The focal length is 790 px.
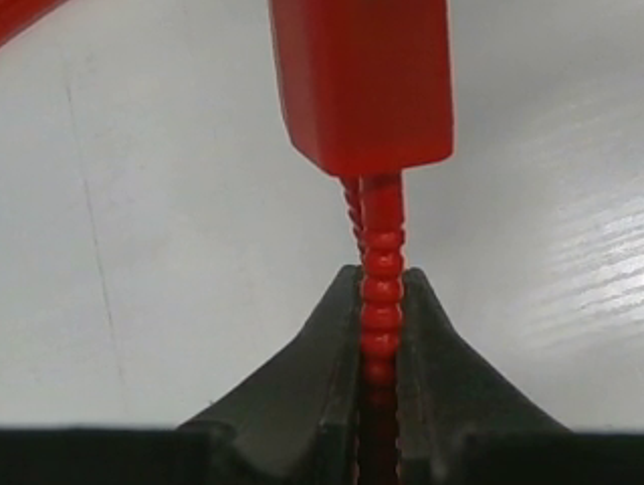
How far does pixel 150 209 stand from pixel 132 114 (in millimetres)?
33

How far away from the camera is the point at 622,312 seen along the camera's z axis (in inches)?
7.75

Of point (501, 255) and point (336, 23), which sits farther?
point (501, 255)

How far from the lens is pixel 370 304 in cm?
10.6

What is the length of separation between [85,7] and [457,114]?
5.39 inches

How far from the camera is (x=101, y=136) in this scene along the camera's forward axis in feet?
0.856

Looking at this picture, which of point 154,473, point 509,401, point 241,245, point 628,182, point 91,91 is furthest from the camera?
point 91,91

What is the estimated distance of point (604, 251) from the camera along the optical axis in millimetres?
200

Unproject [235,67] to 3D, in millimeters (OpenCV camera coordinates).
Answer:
(-27, -55, 247)

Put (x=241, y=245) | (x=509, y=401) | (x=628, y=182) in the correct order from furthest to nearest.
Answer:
(x=241, y=245)
(x=628, y=182)
(x=509, y=401)

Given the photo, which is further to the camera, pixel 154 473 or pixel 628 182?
pixel 628 182

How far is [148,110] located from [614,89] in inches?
5.68

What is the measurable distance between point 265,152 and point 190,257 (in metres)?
0.039

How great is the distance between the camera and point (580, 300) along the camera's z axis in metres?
0.201

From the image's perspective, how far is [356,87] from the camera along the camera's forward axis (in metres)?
0.089

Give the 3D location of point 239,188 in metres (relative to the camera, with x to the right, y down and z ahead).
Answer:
(-0.025, -0.016, 0.240)

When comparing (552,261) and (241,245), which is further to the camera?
(241,245)

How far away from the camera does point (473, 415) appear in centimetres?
8.1

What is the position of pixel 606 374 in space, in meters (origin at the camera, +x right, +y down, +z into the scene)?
(0.072, 0.034, 0.196)

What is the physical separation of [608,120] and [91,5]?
0.176 m

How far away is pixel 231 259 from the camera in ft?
0.782

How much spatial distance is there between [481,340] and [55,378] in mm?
133

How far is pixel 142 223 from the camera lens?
0.251 meters
